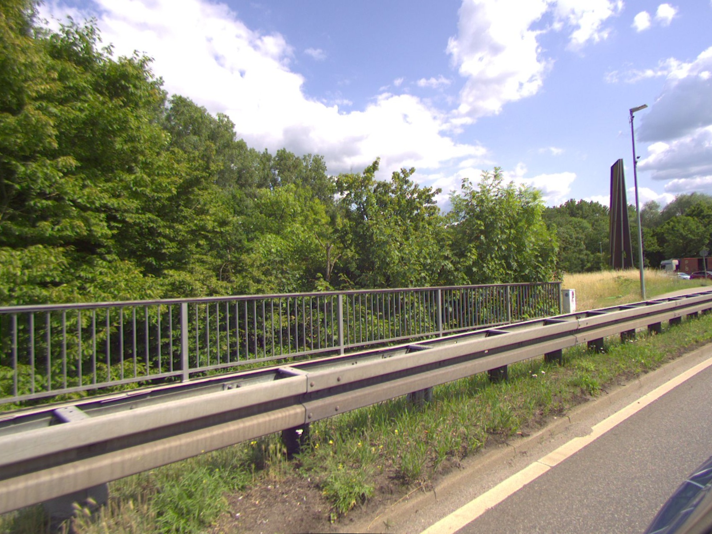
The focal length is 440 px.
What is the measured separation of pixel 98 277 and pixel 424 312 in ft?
20.8

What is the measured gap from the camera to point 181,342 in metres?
10.5

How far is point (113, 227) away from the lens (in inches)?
376

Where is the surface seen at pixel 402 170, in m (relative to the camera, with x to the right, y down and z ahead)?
(1.69, -3.37, 16.01)

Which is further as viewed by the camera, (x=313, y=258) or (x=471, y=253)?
(x=313, y=258)

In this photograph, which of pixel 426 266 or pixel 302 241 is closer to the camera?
pixel 426 266

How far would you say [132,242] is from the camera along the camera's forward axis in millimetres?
9890

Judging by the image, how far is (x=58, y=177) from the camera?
7381mm

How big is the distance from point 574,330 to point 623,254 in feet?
153

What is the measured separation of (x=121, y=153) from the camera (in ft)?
29.5

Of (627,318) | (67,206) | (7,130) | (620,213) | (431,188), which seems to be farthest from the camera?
(620,213)

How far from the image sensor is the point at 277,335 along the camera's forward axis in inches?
564

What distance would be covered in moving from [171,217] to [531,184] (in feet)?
29.2

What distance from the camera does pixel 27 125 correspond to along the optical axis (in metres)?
5.48

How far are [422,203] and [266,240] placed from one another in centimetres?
537

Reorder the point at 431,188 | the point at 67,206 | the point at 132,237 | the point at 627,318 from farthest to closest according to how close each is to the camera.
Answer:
the point at 431,188
the point at 132,237
the point at 67,206
the point at 627,318

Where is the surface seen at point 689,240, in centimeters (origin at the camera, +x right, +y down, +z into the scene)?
(6006, -467, 8121)

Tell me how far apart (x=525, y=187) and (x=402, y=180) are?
18.8 ft

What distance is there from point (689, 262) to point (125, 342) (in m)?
87.9

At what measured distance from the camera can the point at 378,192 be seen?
52.0 ft

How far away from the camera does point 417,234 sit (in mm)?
11816

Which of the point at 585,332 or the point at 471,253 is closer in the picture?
the point at 585,332

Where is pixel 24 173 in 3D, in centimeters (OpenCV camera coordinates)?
(-486, -131, 635)
